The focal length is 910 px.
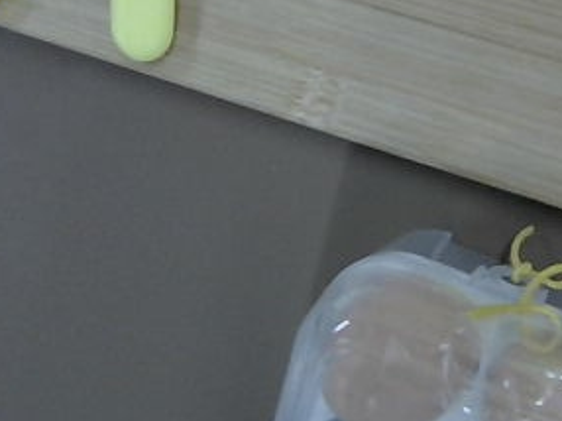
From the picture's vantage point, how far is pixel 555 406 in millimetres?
234

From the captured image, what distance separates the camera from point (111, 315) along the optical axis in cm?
36.0

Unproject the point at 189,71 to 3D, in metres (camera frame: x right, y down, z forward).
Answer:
(-0.030, -0.045, 0.301)

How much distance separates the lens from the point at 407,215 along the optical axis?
0.30 meters

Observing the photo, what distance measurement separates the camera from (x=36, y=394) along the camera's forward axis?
386 millimetres

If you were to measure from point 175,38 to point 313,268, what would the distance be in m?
0.09

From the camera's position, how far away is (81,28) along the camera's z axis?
316mm

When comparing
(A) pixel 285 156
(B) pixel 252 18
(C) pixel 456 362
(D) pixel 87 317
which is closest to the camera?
(C) pixel 456 362

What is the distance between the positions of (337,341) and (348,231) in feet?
0.19

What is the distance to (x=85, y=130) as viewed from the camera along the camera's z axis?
0.34 m

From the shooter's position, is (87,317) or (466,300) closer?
(466,300)

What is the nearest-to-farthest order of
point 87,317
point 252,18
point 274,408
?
point 252,18, point 274,408, point 87,317

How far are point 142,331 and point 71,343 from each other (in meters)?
0.03

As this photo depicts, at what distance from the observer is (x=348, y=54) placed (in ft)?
0.90

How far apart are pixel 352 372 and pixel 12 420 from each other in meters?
0.19

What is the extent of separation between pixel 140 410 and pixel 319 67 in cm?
15.9

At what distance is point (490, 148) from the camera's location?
262mm

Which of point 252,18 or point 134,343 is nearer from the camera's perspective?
point 252,18

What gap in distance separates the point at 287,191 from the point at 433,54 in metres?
0.08

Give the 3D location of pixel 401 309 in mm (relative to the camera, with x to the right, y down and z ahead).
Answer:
(34, 28, 256)

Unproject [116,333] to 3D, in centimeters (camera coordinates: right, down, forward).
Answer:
(-6.0, 4.5, 36.1)

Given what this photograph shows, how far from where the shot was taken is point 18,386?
0.39m

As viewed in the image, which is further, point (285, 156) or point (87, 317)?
point (87, 317)
